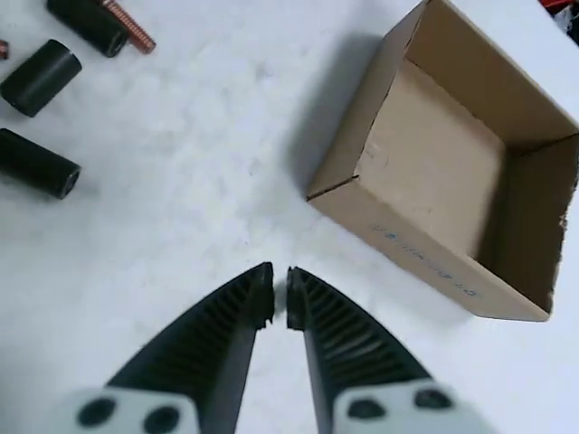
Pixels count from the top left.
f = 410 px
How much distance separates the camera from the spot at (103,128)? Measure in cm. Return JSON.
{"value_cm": 19.8}

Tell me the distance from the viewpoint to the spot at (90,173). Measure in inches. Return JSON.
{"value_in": 7.5}

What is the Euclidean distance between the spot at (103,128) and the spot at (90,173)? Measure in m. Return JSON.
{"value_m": 0.023}

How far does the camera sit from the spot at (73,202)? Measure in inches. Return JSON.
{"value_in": 7.3}

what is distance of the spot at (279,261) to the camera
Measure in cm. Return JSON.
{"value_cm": 22.3}

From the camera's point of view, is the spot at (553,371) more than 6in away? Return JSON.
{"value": true}

